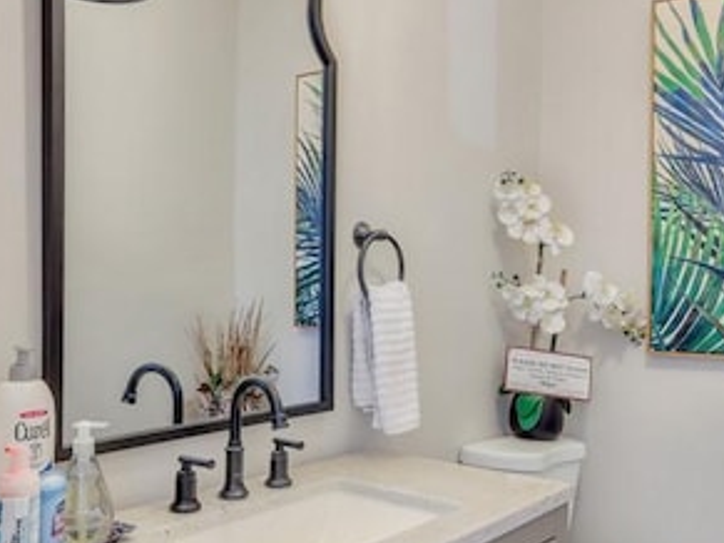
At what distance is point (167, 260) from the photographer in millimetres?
1330

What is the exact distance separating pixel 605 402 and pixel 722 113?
33.2 inches

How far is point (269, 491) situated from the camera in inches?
53.8

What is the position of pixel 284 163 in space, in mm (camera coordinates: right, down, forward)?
(-149, -210, 1545)

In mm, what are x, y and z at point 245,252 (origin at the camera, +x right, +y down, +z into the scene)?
(-215, -33, 1465)

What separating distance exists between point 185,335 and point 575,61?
1500mm

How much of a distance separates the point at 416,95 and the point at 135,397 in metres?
1.00

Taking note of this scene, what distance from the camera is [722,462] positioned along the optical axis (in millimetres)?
1983

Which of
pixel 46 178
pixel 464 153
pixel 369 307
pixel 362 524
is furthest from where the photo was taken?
pixel 464 153

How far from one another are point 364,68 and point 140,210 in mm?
676

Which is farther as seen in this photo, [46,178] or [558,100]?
[558,100]

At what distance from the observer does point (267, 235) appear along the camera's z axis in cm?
150

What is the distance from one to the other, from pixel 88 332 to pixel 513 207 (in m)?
1.26

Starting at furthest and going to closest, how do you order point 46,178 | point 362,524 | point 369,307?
1. point 369,307
2. point 362,524
3. point 46,178

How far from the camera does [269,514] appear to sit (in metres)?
1.30

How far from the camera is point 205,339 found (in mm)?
1384

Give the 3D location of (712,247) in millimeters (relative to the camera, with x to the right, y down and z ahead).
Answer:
(920, -61, 1993)

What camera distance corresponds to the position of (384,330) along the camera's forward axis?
5.32ft

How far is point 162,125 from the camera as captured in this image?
134cm

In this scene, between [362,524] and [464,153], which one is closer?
[362,524]

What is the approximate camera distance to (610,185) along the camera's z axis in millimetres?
2188

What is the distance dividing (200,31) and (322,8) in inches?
12.8

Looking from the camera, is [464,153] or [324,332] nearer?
[324,332]
